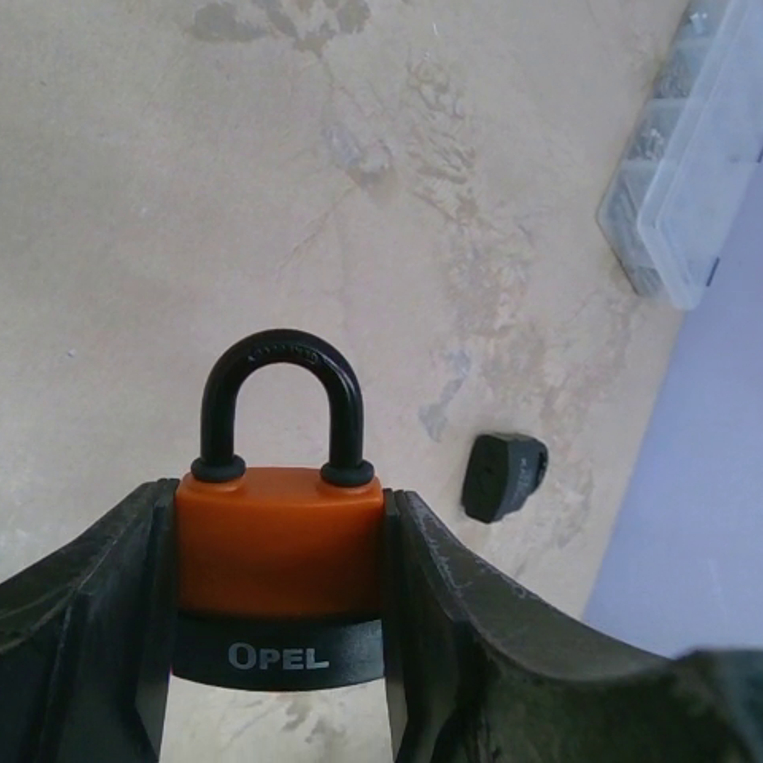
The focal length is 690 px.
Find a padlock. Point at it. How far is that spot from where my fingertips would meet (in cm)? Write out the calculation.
Where the fingertips would meet: at (283, 499), depth ~ 14.8 cm
Padlock: at (274, 523), depth ~ 12.8 cm
Forward = object depth - fingertip depth = 12.8 - 14.8 = -2.0 cm
Right of the fingertips ~ -0.1 cm
Down from the fingertips ~ 0.1 cm
Straight-line distance = sqrt(forward**2 + right**2 + down**2) = sqrt((-2.0)**2 + (-0.1)**2 + 0.1**2) = 2.0 cm
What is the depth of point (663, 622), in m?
0.657
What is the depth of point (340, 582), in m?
0.132
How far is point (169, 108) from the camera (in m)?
0.248
